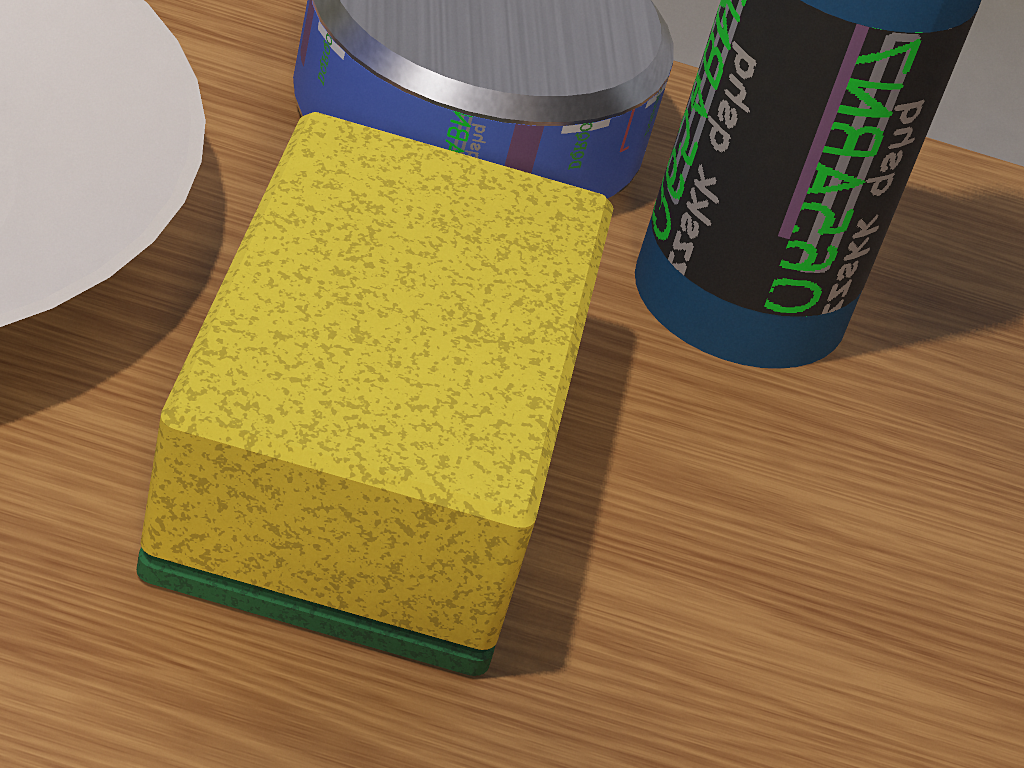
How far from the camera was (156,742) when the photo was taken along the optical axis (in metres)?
0.375

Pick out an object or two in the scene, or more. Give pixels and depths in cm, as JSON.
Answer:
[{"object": "can", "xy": [496, 79], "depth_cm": 48.6}]

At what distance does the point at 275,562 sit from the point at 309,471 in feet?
0.076

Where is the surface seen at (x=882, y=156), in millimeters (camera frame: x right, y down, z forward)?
(75, -46, 455)

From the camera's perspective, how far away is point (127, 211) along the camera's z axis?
449mm

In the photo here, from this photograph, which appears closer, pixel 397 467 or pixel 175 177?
pixel 397 467

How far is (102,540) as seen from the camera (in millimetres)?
407

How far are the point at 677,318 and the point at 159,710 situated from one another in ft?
0.523

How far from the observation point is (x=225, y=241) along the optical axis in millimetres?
480

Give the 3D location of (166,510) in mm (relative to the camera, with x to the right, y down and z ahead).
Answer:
(-60, 22, 388)

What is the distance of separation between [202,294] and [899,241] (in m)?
0.173

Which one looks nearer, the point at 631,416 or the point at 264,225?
the point at 264,225

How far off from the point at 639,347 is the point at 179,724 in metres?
0.149

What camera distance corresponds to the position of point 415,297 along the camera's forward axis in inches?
16.29

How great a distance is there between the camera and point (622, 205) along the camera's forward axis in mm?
523

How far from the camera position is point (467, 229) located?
0.433 metres

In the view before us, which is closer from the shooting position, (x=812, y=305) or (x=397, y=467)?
(x=397, y=467)

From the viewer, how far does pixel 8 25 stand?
1.645ft
